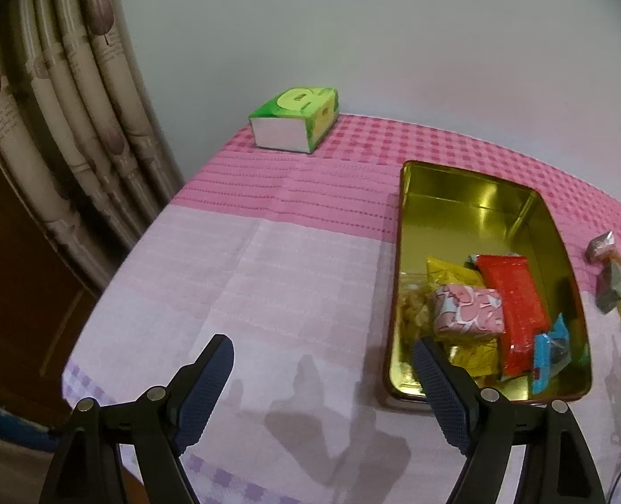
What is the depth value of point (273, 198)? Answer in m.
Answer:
Approx. 0.317m.
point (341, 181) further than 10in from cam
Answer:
Yes.
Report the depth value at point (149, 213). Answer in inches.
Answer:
Approx. 28.1in.
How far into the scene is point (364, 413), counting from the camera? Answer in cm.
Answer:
Approx. 16.5cm.
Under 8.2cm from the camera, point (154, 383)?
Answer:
No.
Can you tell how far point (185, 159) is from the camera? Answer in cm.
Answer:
Approx. 70.3cm.
